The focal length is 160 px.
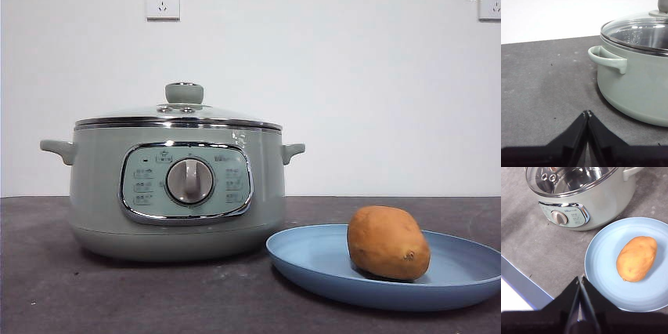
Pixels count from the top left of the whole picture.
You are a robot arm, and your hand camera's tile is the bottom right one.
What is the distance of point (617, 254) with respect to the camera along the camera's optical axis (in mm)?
349

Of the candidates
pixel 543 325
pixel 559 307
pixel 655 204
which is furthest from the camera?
pixel 655 204

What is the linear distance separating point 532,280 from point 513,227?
0.684 ft

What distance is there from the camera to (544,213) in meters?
0.37

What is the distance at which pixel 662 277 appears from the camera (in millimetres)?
301

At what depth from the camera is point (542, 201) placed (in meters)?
0.33

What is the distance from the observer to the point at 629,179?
1.045ft

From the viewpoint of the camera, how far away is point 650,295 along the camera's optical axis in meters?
0.29

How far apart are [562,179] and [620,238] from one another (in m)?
0.23

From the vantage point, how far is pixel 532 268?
40.7 cm

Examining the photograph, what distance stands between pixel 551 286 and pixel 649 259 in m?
0.22

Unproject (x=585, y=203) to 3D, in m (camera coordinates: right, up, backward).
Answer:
(0.002, 0.091, -0.303)

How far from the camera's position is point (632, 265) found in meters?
0.28

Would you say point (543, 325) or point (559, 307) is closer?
point (543, 325)

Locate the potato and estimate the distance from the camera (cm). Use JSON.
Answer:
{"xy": [637, 258], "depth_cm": 27.5}

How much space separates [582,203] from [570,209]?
2.9 centimetres

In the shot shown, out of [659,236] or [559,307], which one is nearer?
[559,307]

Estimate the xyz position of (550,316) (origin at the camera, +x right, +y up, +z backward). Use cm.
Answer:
(-1.2, -2.3, -5.5)
